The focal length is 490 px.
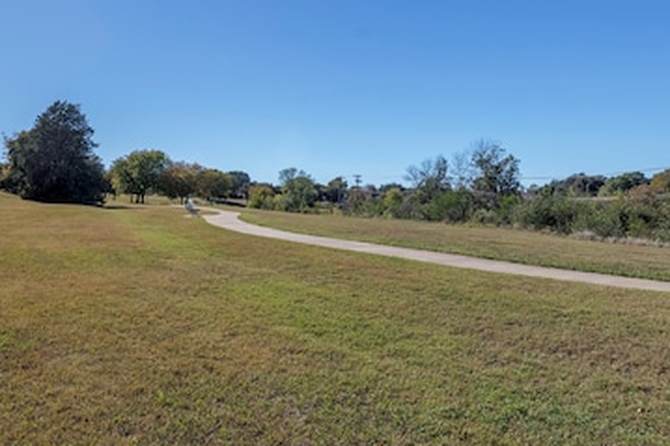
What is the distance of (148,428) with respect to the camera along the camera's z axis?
3.49m

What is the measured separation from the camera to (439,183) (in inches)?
1866

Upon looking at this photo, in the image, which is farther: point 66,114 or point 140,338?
point 66,114

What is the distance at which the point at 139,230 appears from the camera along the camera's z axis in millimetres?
17881

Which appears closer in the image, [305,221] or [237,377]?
[237,377]

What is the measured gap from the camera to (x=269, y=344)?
17.1 feet

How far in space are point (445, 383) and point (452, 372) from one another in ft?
0.91

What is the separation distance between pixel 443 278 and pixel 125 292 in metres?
5.10

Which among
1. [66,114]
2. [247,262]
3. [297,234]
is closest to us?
[247,262]

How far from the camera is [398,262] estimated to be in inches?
412

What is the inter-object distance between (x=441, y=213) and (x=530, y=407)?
3204 cm

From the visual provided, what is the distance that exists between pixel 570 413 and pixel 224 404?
2.62 m

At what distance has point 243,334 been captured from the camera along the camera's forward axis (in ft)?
18.1

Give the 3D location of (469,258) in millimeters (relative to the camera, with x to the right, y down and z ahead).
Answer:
(3170, 829, 11203)

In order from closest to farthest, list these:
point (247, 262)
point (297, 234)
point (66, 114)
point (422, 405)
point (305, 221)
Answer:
point (422, 405), point (247, 262), point (297, 234), point (305, 221), point (66, 114)

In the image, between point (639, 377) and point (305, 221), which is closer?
point (639, 377)

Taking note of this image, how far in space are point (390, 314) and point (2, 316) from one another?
4.70 metres

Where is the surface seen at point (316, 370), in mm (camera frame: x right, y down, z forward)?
(-148, 1332, 4471)

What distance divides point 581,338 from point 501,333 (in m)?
0.84

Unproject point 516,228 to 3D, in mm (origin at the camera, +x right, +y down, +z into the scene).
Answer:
(10560, 338, 27596)

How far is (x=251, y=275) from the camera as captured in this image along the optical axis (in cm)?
896

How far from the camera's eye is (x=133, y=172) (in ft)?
211

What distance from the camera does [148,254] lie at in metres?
11.3
